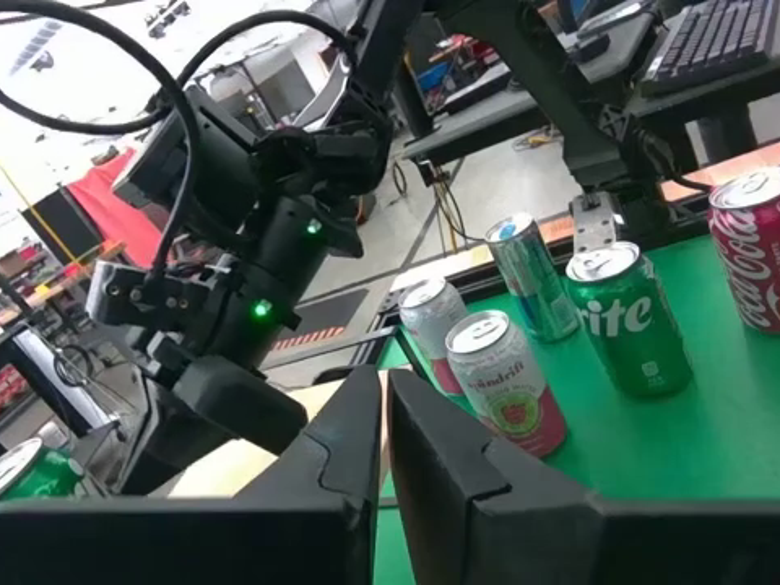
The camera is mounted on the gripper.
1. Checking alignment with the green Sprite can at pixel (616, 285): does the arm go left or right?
right
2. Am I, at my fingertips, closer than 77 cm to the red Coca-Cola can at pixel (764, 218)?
yes
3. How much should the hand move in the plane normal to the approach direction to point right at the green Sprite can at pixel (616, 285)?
right: 7.9 in; down: 2.8 in
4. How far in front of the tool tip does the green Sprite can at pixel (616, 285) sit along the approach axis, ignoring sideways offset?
11.0 in
